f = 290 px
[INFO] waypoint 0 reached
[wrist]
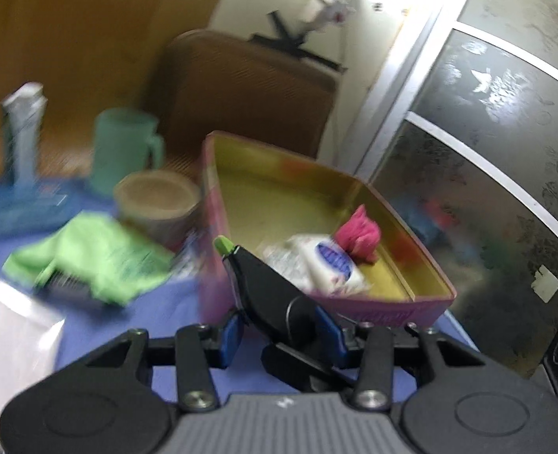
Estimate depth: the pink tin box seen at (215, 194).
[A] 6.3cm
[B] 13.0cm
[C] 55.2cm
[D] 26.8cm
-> [D]
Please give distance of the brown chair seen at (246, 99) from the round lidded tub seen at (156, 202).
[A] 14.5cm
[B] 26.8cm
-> [B]
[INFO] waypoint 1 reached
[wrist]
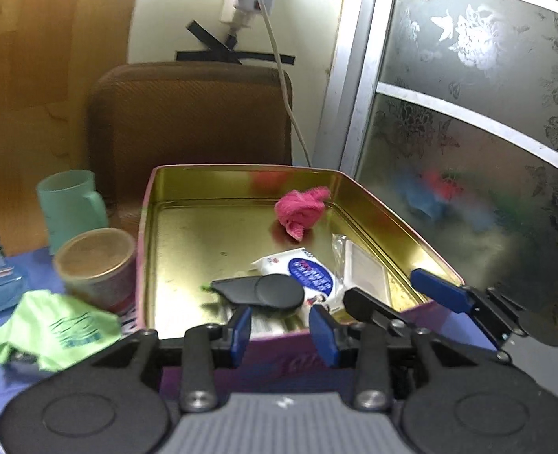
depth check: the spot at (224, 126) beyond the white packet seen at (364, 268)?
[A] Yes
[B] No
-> [A]
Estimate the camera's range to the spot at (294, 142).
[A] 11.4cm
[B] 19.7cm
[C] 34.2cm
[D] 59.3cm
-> [D]
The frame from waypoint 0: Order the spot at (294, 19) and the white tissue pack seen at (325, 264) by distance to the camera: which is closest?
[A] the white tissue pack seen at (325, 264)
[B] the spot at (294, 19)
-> [A]
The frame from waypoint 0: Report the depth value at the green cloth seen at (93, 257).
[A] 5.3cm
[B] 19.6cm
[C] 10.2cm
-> [B]
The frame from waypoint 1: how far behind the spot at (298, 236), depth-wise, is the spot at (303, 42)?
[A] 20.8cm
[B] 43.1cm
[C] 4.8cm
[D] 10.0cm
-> [D]
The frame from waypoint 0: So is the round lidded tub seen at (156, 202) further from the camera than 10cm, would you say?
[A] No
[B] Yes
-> [B]
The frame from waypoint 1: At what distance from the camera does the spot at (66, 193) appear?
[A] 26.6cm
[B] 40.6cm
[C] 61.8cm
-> [A]
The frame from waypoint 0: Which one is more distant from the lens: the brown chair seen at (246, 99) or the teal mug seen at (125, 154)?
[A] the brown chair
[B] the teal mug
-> [A]
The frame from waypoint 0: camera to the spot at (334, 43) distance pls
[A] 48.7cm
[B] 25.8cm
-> [A]
